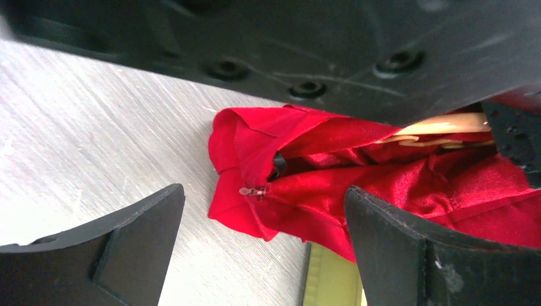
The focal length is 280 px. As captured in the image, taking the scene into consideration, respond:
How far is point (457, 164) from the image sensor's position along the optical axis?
0.753 ft

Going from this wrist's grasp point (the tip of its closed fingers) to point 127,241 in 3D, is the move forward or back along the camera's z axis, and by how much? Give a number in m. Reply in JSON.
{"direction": "back", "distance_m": 0.059}

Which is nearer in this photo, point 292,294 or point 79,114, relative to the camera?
point 79,114

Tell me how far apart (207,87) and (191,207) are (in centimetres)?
22.7

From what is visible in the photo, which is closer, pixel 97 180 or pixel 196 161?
pixel 97 180

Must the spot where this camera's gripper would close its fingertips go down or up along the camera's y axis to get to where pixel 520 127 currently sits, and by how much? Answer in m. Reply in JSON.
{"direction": "up", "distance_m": 0.033}

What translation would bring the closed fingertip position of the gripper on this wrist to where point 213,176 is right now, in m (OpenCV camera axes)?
(-0.093, 0.019, 0.346)

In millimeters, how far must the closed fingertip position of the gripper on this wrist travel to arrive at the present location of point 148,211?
61

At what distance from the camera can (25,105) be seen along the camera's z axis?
374 millimetres

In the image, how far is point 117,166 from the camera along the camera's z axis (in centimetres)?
41.7

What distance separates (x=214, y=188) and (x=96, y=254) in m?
0.422

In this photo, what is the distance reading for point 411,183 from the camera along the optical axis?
9.49 inches

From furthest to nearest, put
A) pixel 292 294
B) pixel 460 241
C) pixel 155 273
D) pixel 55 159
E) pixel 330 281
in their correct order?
pixel 292 294 > pixel 330 281 > pixel 55 159 > pixel 155 273 > pixel 460 241

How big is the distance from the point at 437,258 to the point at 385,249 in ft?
0.102

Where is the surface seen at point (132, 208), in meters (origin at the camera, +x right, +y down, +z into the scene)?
(-0.052, 0.020, 0.106)

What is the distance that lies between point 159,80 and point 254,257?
0.360 meters

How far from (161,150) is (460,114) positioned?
1.352 ft

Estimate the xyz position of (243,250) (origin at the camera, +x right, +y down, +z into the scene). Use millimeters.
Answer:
(-43, 168, 495)

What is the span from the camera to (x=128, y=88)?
0.450 metres

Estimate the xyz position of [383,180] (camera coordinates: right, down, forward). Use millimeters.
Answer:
(106, 22, 252)

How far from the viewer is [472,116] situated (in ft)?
0.549

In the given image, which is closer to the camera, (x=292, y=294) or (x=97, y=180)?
(x=97, y=180)

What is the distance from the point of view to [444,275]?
2.56 inches

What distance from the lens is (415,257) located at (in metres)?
0.078

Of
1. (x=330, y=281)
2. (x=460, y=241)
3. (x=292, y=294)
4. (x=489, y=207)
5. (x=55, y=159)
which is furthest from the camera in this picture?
(x=292, y=294)

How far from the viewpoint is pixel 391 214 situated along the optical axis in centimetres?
9.8

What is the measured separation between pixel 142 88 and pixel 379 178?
39.9 centimetres
